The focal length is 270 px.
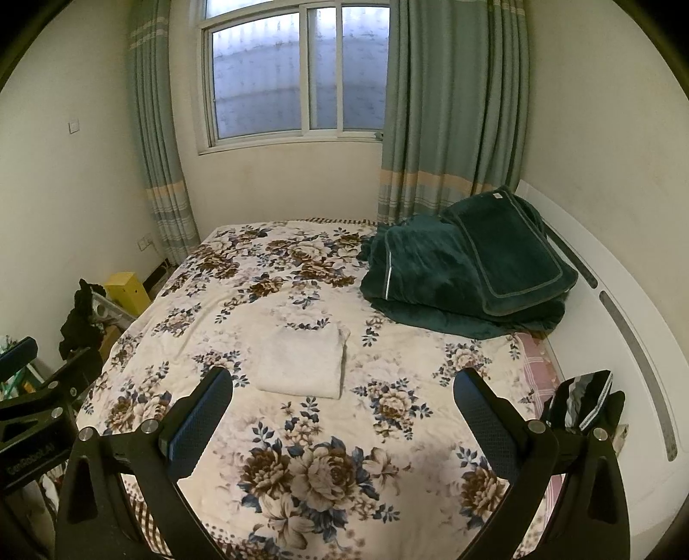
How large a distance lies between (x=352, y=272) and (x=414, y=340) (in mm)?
472

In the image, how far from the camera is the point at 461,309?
3.427ft

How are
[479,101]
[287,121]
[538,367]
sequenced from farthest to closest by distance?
[287,121] > [479,101] > [538,367]

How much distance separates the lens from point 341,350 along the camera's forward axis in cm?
95.1

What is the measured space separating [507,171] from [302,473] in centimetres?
197.8

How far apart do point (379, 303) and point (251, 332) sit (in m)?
0.548

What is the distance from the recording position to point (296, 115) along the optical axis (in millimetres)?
1621

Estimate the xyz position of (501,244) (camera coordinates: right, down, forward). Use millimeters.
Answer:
(687, -195, 1002)

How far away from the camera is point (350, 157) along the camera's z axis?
166.8cm

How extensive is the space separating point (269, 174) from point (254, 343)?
52.97 inches

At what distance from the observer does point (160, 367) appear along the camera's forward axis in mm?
810

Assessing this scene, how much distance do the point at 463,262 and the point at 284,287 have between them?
2.635ft

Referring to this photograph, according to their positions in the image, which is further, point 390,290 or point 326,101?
point 326,101

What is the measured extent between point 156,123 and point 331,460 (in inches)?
88.51

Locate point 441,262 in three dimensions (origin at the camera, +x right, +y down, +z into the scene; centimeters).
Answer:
(42.0, -11.2, 108.2)

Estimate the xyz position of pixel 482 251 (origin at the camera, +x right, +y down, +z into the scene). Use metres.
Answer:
(0.599, -0.161, 1.027)

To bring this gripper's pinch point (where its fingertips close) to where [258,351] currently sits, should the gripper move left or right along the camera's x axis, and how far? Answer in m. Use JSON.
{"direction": "left", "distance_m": 0.316}

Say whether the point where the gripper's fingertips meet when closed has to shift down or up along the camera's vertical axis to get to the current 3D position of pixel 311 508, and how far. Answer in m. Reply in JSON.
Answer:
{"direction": "down", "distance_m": 0.542}

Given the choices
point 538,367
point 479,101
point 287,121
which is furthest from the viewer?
point 287,121

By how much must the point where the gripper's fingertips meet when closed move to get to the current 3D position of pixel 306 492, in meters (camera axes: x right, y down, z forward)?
(-0.101, 0.511, 0.425)

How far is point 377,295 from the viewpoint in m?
1.113

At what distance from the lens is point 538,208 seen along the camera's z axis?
1079mm

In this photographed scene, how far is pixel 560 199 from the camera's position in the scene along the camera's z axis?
0.895 metres

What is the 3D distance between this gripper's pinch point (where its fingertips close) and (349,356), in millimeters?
825

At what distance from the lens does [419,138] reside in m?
1.468

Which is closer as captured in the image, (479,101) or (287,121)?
(479,101)
